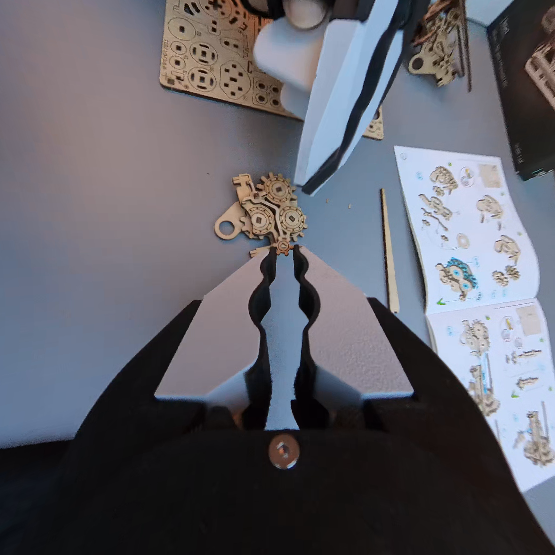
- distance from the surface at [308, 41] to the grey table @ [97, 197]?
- About 142 millimetres
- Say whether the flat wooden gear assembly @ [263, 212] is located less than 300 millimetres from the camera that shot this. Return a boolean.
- True
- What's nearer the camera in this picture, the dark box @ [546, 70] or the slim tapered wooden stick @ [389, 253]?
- The slim tapered wooden stick
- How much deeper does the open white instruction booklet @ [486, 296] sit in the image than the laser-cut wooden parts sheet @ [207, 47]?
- About 40 millimetres
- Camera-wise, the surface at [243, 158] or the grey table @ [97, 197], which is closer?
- The grey table @ [97, 197]
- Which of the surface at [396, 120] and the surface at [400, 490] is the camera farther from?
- The surface at [396, 120]
